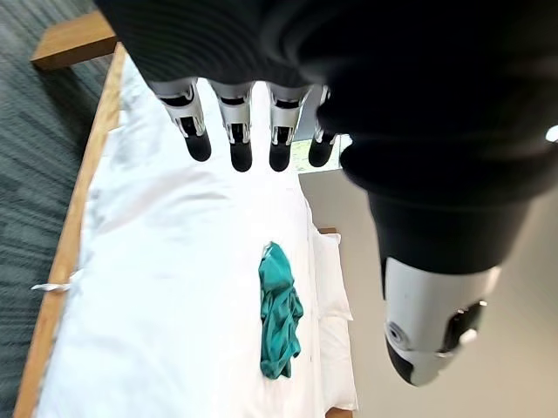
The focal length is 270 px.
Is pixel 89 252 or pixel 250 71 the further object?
pixel 89 252

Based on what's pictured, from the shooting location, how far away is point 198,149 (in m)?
0.163

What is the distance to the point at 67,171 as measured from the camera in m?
0.834

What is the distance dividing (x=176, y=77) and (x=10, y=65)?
3.392 feet

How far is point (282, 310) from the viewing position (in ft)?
1.898

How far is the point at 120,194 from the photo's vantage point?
456mm

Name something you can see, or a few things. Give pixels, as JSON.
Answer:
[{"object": "teal garment", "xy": [279, 312]}]

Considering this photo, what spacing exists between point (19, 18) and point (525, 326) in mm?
1980

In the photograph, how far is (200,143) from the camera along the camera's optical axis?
0.520 feet

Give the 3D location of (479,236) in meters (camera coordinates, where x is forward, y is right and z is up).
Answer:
(0.061, 0.043, -0.003)

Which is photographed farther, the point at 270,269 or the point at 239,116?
the point at 270,269

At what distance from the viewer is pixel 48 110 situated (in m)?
0.809

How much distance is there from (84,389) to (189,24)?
0.421 meters

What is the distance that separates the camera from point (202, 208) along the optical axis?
0.473 metres

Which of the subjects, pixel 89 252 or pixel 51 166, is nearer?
pixel 89 252

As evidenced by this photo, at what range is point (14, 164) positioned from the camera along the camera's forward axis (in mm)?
699

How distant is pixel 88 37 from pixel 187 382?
0.967 metres

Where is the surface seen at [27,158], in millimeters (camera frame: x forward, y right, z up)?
(732, -692, 179)
